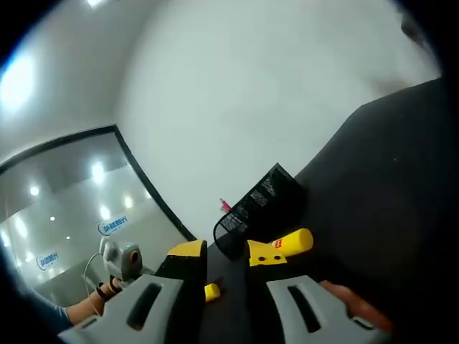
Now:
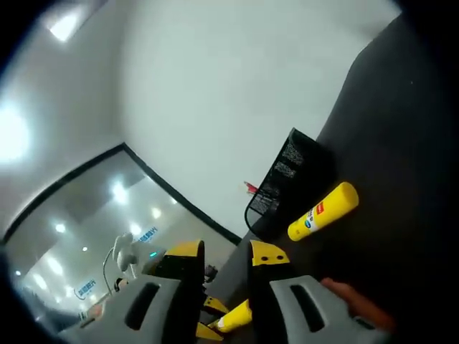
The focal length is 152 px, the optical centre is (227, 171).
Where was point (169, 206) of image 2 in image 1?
[143, 199]
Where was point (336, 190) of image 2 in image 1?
[294, 234]
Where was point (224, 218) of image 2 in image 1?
[193, 225]
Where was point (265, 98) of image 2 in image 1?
[260, 124]
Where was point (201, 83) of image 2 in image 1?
[205, 92]
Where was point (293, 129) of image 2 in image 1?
[276, 164]
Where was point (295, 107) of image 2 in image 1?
[285, 140]
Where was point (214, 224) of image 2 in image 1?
[181, 228]
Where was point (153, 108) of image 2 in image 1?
[153, 101]
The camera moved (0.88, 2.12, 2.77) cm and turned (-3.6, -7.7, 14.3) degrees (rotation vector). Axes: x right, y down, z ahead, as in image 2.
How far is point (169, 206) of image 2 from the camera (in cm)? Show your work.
In image 1: (143, 199)
Lens distortion: too large to triangulate
Depth ≈ 113.0 cm
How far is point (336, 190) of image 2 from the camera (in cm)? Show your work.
In image 1: (294, 234)
Lens distortion: too large to triangulate
Depth ≈ 11.9 cm
